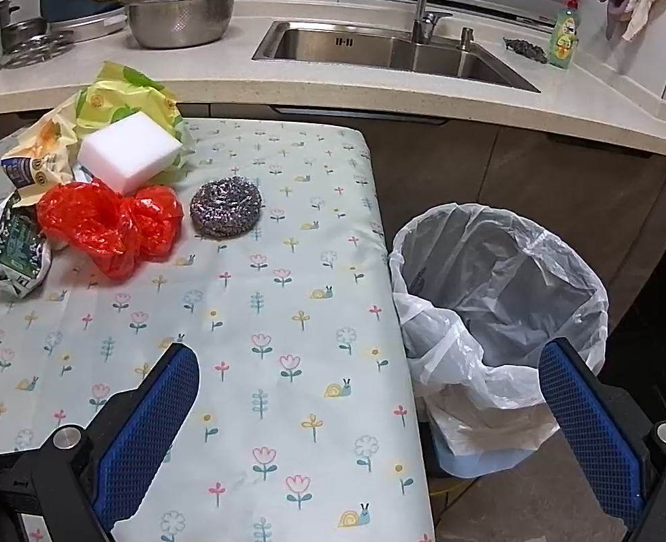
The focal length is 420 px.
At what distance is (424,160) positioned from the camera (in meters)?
0.72

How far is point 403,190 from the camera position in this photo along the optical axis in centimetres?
76.4

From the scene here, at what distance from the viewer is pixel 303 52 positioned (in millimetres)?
1002

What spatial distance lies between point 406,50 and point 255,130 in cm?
61.3

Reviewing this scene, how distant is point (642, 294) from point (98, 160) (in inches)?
45.84

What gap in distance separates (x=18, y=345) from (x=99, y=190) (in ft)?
0.52

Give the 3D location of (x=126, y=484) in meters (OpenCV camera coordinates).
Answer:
(-0.044, 0.046, 0.074)

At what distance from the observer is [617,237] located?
0.88m

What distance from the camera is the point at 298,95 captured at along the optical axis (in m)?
0.62

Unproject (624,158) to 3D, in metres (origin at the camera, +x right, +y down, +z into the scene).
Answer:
(0.618, -0.227, 0.720)

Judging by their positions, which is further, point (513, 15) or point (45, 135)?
point (513, 15)

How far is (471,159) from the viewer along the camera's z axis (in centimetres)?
72.2

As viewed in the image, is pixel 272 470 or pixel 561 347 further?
pixel 272 470

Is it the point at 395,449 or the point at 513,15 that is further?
the point at 513,15

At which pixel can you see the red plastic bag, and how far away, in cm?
(110, 220), 32.8 cm

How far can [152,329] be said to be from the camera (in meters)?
0.33

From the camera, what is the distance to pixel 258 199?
1.410 feet

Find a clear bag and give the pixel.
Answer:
(498, 304)

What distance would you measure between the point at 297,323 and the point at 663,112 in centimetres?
102.3
